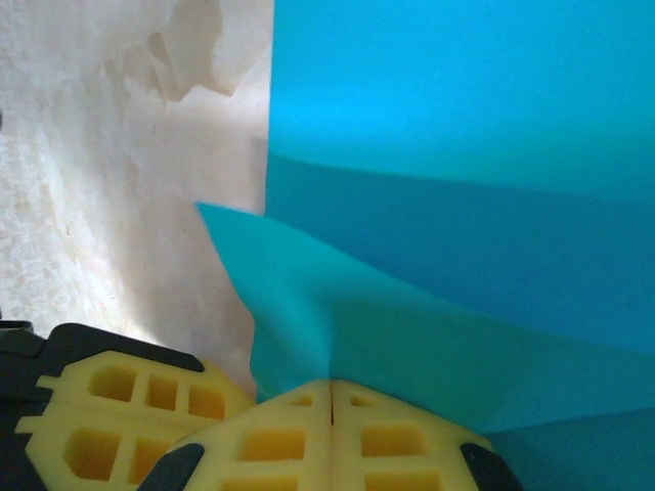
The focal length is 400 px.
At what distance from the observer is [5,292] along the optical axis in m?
0.40

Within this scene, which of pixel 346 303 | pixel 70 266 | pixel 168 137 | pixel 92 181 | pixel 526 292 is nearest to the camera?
pixel 526 292

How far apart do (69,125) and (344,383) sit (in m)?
0.18

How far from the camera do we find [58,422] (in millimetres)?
83

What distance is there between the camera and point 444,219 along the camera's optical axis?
6.7 centimetres

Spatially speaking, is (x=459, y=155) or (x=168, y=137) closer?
(x=459, y=155)

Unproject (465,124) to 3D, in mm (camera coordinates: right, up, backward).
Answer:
(21, 20, -63)

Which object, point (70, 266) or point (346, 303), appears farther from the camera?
point (70, 266)

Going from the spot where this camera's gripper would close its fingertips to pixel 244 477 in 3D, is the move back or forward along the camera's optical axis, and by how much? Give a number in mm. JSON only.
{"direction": "back", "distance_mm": 35}

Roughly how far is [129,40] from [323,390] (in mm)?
128

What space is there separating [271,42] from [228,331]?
0.08 m

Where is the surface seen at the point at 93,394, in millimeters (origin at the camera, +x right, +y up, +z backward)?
(-55, -34, -94)

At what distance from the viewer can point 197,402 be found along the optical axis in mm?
111

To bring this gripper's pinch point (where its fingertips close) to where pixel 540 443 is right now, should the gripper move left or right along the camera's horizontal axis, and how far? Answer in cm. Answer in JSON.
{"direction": "right", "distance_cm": 3.3}

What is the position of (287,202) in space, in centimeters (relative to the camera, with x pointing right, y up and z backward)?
(-0.9, 1.1, -9.3)

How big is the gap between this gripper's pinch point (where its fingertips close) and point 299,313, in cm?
2.2

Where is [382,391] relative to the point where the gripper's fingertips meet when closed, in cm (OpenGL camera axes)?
(1.1, 0.6, 1.0)

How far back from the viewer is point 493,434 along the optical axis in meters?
0.07

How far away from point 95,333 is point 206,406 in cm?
3.6

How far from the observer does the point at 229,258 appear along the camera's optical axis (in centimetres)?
11.5

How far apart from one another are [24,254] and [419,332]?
34.3cm

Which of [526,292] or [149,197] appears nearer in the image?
[526,292]

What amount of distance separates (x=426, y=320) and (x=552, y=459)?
2.9cm

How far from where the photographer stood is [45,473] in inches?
2.91

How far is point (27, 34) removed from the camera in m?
0.20

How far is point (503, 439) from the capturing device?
67mm

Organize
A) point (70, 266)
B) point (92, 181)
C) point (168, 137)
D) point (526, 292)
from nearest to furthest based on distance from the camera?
point (526, 292) < point (168, 137) < point (92, 181) < point (70, 266)
